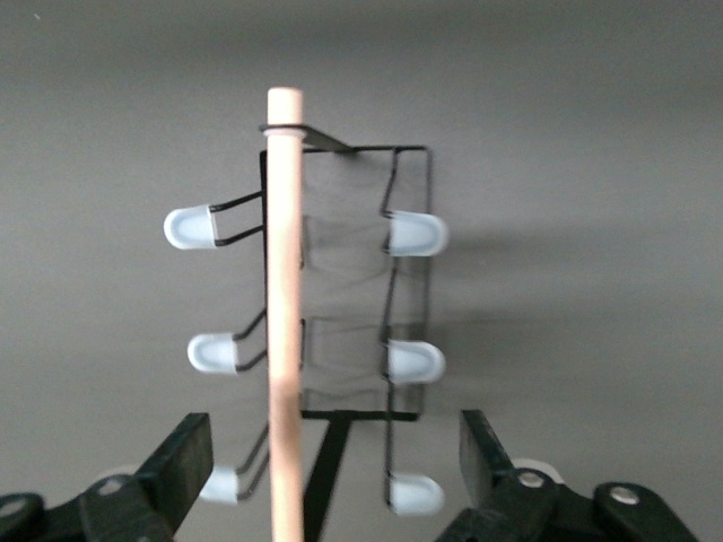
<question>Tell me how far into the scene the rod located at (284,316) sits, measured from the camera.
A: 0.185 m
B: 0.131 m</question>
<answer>A: 0.185 m</answer>
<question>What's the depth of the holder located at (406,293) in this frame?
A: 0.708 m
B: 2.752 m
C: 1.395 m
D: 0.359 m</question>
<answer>D: 0.359 m</answer>
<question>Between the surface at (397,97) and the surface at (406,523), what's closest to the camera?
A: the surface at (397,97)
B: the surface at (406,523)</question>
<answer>A: the surface at (397,97)</answer>
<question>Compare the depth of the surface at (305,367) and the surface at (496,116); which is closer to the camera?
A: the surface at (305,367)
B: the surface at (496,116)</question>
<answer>B: the surface at (496,116)</answer>
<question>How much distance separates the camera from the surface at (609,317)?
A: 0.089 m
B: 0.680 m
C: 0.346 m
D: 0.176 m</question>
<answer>C: 0.346 m</answer>
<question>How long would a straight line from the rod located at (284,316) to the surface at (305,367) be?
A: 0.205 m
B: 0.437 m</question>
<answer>A: 0.205 m</answer>
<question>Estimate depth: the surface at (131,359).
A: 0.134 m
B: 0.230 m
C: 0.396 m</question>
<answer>C: 0.396 m</answer>
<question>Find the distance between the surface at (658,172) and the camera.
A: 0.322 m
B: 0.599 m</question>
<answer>A: 0.322 m</answer>
